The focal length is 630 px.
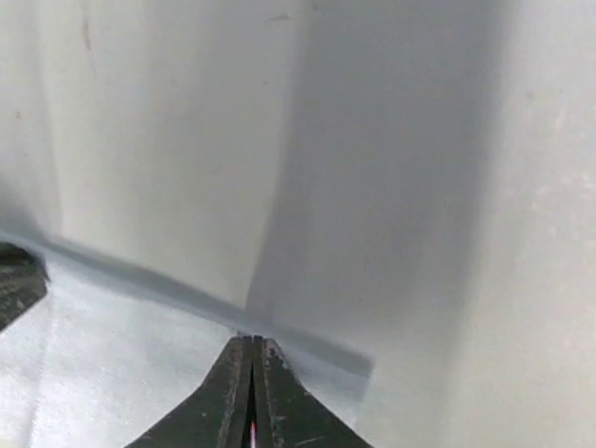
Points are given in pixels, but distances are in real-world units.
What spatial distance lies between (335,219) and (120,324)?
65mm

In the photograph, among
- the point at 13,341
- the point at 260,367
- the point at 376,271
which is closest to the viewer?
the point at 260,367

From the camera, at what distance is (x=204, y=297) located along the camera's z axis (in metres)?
0.152

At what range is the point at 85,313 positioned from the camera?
16.3 centimetres

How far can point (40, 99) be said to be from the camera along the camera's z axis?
0.497 ft

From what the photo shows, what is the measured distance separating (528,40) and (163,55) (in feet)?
0.246

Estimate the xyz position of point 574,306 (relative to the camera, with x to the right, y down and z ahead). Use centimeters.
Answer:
(5.6, 1.7, 12.9)

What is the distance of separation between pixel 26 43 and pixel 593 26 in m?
0.122

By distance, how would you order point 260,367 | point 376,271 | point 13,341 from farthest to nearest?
1. point 13,341
2. point 376,271
3. point 260,367

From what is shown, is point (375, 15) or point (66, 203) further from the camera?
point (66, 203)

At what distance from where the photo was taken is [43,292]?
0.163 m

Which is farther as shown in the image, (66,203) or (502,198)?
(66,203)

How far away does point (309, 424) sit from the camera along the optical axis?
90 millimetres

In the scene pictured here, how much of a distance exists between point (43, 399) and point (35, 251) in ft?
0.150

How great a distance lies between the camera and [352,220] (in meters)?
0.137

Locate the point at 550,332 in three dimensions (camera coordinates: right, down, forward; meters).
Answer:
(0.052, 0.023, 0.131)

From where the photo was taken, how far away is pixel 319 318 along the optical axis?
0.145m

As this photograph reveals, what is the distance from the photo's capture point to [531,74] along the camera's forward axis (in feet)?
0.399

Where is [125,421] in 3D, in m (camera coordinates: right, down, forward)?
(-0.049, 0.055, 0.168)

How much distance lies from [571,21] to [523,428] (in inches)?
3.30

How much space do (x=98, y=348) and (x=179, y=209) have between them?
0.158 ft

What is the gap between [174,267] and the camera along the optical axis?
152 mm
